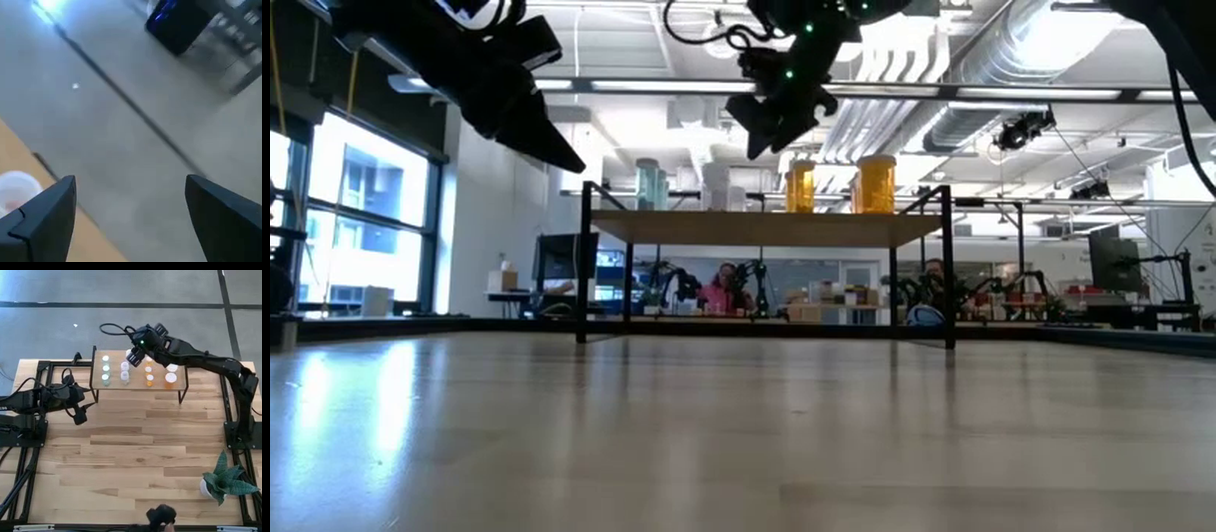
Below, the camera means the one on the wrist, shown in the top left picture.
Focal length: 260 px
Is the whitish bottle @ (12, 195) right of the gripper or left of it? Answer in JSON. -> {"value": "left"}
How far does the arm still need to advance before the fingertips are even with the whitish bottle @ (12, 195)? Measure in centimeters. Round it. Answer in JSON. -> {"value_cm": 3}
